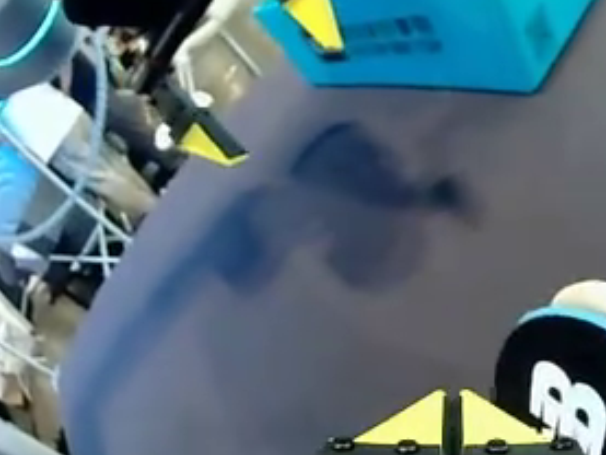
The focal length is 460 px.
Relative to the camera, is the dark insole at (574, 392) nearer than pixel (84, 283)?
Yes.
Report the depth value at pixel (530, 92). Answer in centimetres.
35.3 cm.
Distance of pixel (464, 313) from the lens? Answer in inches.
11.1 in.
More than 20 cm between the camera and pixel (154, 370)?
Yes.
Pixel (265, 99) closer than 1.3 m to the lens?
Yes.
